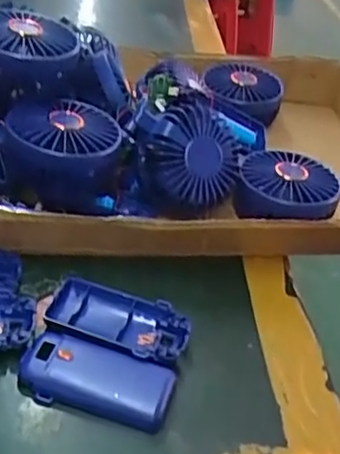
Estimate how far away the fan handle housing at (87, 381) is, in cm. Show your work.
Edges: (21, 358), (168, 405)
Physical size ≈ 9.5 cm
Size in pixels = sqrt((168 - 21)^2 + (405 - 358)^2) = 154 px
Focal length ≈ 640 px
Distance = focal length * physical size / size in pixels = 640 * 9.5 / 154 = 39.5 cm
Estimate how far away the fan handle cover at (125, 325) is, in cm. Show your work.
Edges: (51, 302), (189, 338)
Physical size ≈ 9.8 cm
Size in pixels = sqrt((189 - 51)^2 + (338 - 302)^2) = 143 px
Distance = focal length * physical size / size in pixels = 640 * 9.8 / 143 = 43.9 cm
